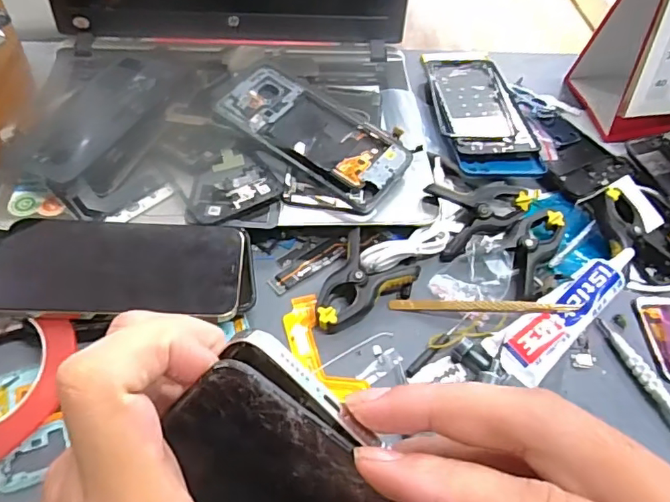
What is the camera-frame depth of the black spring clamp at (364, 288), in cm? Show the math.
Edges: (360, 229), (316, 317)
Physical size across the line of sight: about 7.1 cm
Size in the image = sqrt((360 - 316)^2 + (317 - 229)^2) = 98 px
Focal length: about 530 px
Depth = focal length * physical size / size in the image = 530 * 7.1 / 98 = 38.4 cm
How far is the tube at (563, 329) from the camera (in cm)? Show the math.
Edges: (630, 247), (515, 378)
Physical size across the line of sight: about 12.5 cm
Size in the image = sqrt((630 - 515)^2 + (378 - 247)^2) = 174 px
Depth = focal length * physical size / size in the image = 530 * 12.5 / 174 = 38.1 cm
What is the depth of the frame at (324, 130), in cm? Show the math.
Edges: (240, 80), (392, 187)
Physical size across the line of sight: about 15.6 cm
Size in the image = sqrt((392 - 240)^2 + (187 - 80)^2) = 186 px
Depth = focal length * physical size / size in the image = 530 * 15.6 / 186 = 44.5 cm
